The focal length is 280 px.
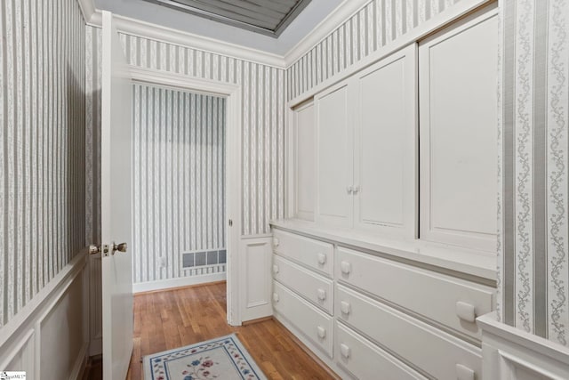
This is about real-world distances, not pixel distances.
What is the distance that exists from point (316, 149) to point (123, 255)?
1.61 m

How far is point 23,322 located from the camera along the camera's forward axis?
93 centimetres

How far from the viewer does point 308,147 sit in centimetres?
255

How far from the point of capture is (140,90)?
3354 mm

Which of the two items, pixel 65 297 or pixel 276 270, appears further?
pixel 276 270

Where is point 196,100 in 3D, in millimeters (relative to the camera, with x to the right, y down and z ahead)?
(-1148, -1165, 3633)

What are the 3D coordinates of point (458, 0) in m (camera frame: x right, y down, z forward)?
(0.82, -0.89, 1.32)

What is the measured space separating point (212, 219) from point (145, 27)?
2.29 metres

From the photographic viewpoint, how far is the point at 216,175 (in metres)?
3.76

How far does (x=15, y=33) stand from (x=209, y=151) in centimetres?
279

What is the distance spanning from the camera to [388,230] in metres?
1.68

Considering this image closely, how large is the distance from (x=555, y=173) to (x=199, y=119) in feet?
11.8

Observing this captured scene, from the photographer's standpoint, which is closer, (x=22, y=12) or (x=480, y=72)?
(x=22, y=12)

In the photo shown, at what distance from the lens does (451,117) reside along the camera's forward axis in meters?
1.38

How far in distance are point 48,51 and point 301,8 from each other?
5.05 ft

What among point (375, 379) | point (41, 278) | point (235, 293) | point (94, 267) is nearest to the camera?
point (41, 278)

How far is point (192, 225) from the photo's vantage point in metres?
3.64

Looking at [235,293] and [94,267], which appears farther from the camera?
[235,293]

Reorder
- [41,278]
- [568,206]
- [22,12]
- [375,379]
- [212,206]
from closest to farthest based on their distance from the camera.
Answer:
[568,206], [22,12], [41,278], [375,379], [212,206]

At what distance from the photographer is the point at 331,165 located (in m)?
2.18

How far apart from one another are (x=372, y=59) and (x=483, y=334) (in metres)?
1.58

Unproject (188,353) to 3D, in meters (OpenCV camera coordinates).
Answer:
(-0.71, 1.22, 2.09)

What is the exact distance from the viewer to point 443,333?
3.75 feet
